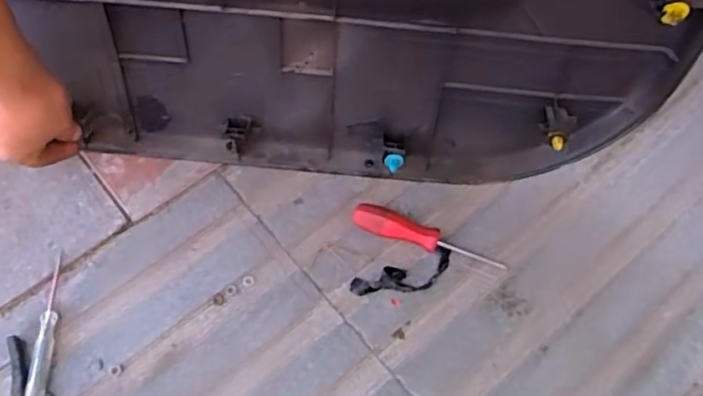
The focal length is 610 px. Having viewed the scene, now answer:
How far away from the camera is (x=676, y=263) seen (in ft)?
1.943

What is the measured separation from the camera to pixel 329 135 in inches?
23.86

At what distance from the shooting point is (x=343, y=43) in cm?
52.8

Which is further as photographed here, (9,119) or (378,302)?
(378,302)

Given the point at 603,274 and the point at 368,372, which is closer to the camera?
the point at 368,372

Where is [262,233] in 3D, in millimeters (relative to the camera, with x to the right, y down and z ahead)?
(-87, 34, 587)

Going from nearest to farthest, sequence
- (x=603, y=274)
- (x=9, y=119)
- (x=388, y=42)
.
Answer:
(x=9, y=119) < (x=388, y=42) < (x=603, y=274)

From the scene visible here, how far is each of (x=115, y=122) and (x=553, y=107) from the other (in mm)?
426

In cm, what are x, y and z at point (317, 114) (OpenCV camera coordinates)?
(-3.4, -8.1, 59.0)

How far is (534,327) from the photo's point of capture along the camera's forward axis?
554mm

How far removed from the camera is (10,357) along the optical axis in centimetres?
50.5

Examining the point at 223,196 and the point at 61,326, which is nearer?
the point at 61,326

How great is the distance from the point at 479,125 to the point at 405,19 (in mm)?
135

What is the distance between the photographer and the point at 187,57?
21.62 inches

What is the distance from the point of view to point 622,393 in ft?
1.759

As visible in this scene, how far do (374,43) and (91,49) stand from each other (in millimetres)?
259

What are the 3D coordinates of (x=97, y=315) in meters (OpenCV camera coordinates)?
(-0.232, 0.107, 0.543)

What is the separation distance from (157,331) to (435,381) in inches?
9.82

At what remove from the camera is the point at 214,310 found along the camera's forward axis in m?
0.548

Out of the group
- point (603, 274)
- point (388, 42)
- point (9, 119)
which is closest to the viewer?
point (9, 119)

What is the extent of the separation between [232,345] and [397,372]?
14.6 cm

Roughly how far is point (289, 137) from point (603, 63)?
0.289 metres

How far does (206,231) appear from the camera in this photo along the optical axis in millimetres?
588
